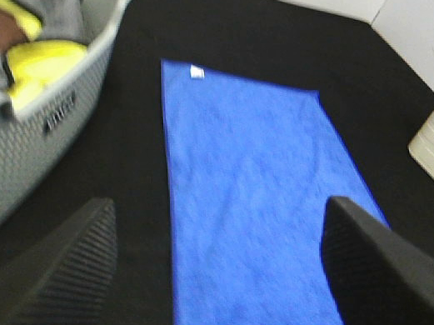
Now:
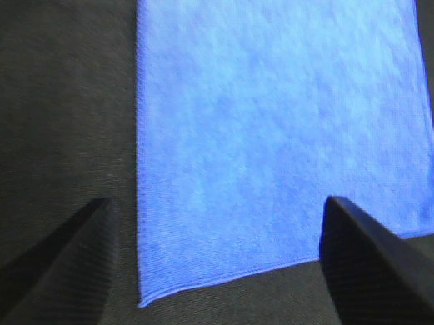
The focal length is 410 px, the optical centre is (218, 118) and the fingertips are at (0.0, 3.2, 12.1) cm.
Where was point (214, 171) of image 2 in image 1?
out of view
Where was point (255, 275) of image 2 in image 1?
out of view
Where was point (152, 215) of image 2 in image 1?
out of view
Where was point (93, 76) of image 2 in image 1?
[144, 297]
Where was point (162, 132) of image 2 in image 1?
out of view
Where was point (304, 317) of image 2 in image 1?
out of view
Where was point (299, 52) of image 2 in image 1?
[293, 266]
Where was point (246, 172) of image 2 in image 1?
out of view
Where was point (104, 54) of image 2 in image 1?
[151, 282]
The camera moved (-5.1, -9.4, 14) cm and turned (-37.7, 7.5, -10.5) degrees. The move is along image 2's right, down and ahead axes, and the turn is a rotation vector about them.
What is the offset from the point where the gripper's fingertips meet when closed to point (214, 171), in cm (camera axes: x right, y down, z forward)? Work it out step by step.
In image 1: out of view, so can't triangulate
Estimated depth ≈ 29.0 cm
Right of the camera = (x - centre x) · depth / focal length = (214 - 218) · 29.0 / 410 = -0.3 cm
Down from the camera = (y - centre y) · depth / focal length = (171 - 118) · 29.0 / 410 = 3.7 cm
From the fingertips = (right, down, depth) - fingertips = (-0.3, 3.7, 29.0) - (0.0, 3.2, 12.1) = (-0.3, 0.5, 16.9) cm
Between the fingers? no
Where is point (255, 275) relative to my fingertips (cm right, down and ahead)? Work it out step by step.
In image 1: out of view, so can't triangulate
Estimated depth ≈ 29.4 cm
Right of the camera = (x - centre x) · depth / focal length = (255 - 218) · 29.4 / 410 = 2.7 cm
Down from the camera = (y - centre y) · depth / focal length = (275 - 118) · 29.4 / 410 = 11.3 cm
From the fingertips = (right, down, depth) - fingertips = (2.7, 11.3, 29.4) - (0.0, 3.2, 12.1) = (2.7, 8.1, 17.3) cm
Between the fingers? no
